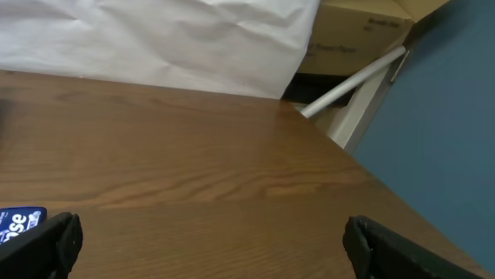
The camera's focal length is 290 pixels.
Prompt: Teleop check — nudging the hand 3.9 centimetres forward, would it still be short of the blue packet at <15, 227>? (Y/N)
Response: Y.

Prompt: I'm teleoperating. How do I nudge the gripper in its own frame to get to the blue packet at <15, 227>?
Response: Shift 173 millimetres to the left, 114 millimetres down and 96 millimetres forward.

